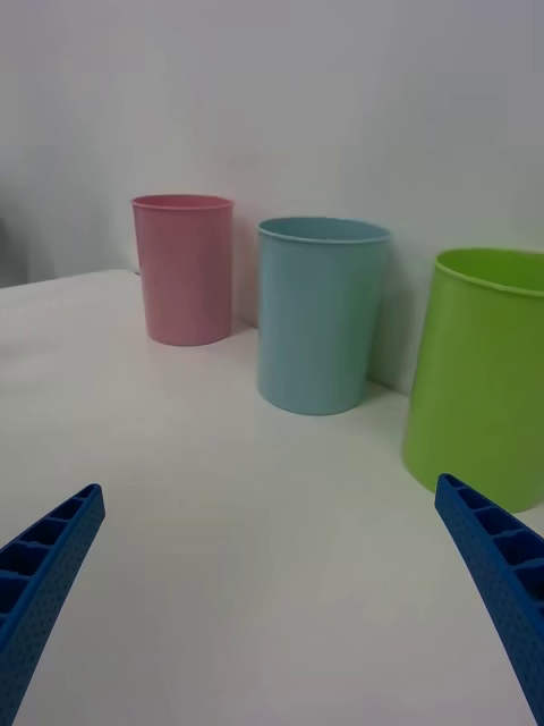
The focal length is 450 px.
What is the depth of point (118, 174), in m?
1.012
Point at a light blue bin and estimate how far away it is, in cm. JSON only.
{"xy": [317, 296], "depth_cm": 50.0}
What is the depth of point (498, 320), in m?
0.356
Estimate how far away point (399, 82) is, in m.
0.506
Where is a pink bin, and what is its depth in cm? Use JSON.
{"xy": [186, 255], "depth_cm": 67.3}
